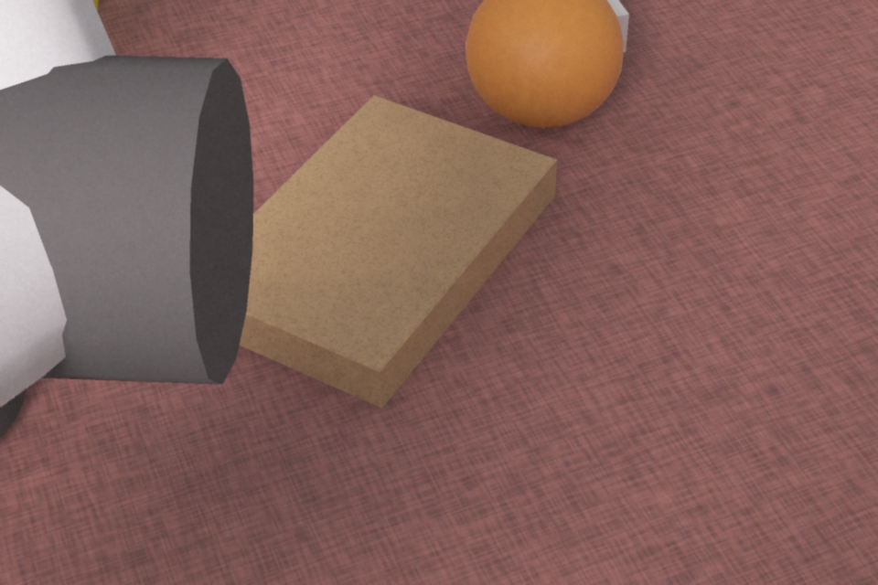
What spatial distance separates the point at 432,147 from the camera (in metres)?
0.653

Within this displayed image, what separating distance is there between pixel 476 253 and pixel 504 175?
5.0cm

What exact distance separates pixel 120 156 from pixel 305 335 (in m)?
0.305

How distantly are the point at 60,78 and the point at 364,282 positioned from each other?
12.44 inches

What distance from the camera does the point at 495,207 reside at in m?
0.625

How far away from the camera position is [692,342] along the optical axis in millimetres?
598

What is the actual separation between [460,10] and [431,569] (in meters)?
0.341

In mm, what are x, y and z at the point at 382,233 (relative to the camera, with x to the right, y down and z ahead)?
(-23, -24, 614)

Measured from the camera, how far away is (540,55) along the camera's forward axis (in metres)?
0.650

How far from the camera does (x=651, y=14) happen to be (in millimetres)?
761

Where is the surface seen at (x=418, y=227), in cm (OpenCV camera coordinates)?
(-0.8, -2.7, 61.6)

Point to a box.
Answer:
(385,244)

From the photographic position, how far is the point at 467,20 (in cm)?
76.0

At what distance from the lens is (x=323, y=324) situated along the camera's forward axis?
57.8 centimetres

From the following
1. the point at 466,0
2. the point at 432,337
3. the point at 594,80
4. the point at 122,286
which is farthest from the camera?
the point at 466,0

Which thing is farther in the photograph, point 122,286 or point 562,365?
point 562,365

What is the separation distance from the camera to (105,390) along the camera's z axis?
1.916 ft

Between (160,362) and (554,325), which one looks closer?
(160,362)
